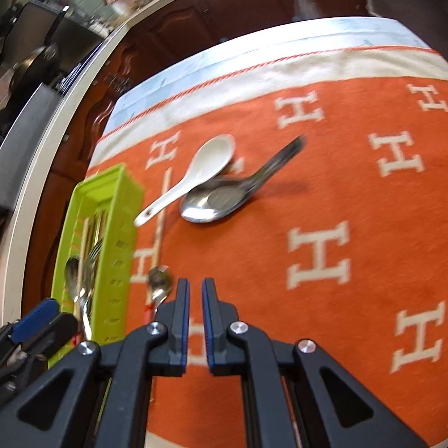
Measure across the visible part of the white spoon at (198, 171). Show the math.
Real size ≈ 10.7 cm
Opposite edges: (155, 214), (233, 137)
Apparent size = sqrt((233 - 155)^2 + (214 - 137)^2) = 110 px
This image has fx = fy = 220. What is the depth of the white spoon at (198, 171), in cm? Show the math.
Distance = focal length * real size / apparent size = 220 * 10.7 / 110 = 21.4 cm
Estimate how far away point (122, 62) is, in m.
0.621
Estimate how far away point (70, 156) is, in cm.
44.6
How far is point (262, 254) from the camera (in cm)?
16.6
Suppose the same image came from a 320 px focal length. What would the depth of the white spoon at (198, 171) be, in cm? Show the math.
Distance = focal length * real size / apparent size = 320 * 10.7 / 110 = 31.1 cm
